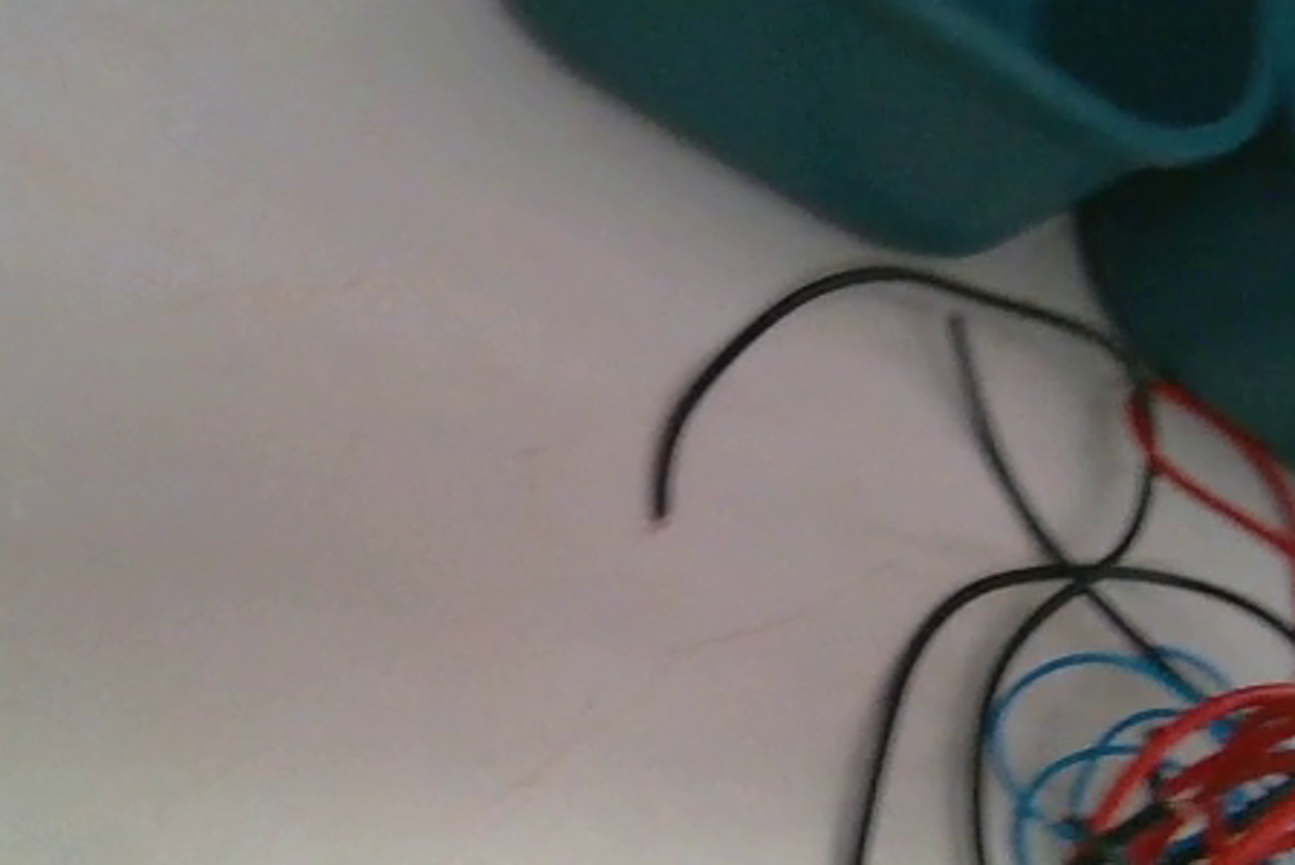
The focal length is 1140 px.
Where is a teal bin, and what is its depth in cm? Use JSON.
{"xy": [935, 56], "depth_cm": 18.8}
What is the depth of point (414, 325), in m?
0.20
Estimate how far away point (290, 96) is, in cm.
19.8
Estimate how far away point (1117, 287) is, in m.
0.27
